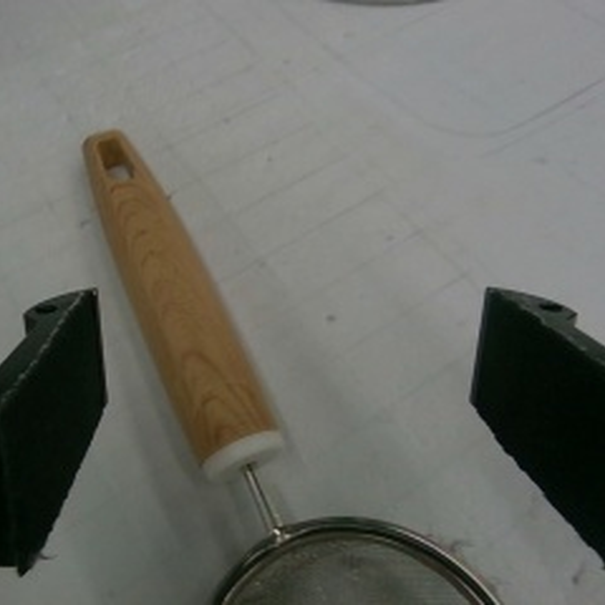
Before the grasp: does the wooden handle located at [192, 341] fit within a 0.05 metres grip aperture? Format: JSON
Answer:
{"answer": true}
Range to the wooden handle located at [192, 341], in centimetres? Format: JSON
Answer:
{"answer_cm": 13.3}
